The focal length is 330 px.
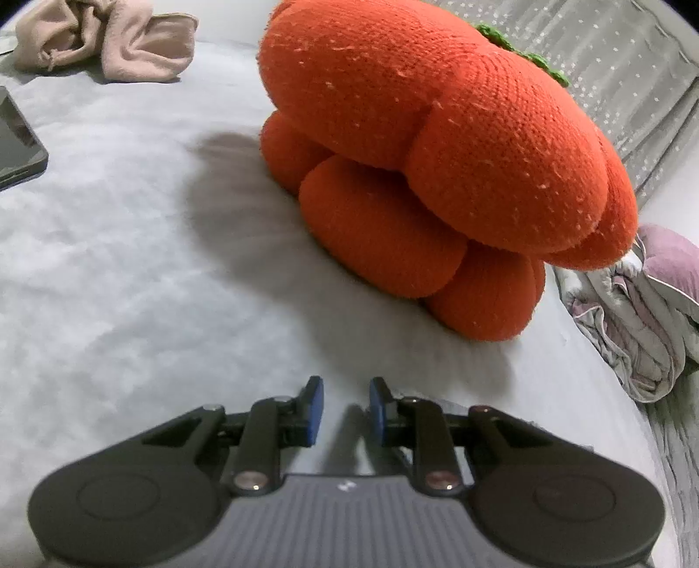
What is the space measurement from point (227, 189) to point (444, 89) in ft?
0.57

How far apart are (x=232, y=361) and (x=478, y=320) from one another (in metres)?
0.20

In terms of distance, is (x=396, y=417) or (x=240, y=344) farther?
(x=240, y=344)

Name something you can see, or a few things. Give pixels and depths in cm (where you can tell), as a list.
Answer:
- pale bed (131, 262): 13.9 cm
- beige cloth (105, 44)

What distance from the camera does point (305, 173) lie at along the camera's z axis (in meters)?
0.25

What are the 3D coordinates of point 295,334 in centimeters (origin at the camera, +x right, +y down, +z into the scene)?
(-2.8, 1.5, 17.6)

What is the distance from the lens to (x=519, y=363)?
0.32 m

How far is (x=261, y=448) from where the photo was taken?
73 millimetres

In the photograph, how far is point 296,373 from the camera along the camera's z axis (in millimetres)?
159

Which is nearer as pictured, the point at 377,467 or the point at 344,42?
the point at 344,42

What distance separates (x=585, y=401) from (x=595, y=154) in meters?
0.42

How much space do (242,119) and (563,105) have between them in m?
0.35

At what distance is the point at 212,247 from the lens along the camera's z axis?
18.0 centimetres

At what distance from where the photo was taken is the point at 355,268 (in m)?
0.24

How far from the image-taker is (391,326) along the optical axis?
23.1cm

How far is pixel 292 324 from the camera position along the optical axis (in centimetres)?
17.9

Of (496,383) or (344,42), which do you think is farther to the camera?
(496,383)

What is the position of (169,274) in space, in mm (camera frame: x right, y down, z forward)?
(-92, -17, 150)
